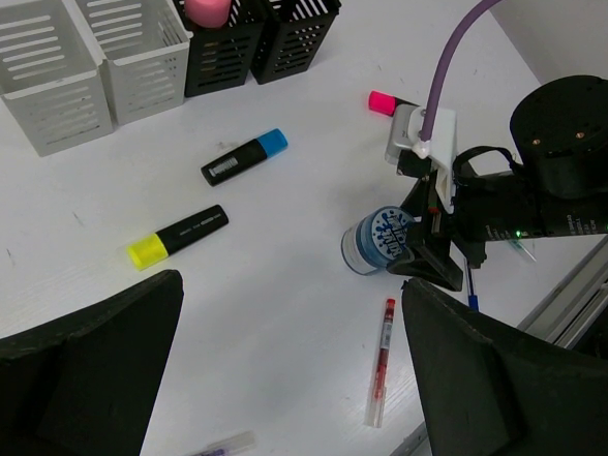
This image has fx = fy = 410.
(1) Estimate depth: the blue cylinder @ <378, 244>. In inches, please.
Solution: 16.5 in
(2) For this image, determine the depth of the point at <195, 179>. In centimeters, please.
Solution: 44.7 cm
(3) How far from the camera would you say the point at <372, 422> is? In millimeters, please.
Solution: 432 mm
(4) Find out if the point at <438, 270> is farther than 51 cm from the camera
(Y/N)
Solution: N
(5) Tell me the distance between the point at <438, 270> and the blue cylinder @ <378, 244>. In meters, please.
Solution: 0.083 m
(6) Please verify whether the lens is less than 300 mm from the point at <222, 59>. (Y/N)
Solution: N
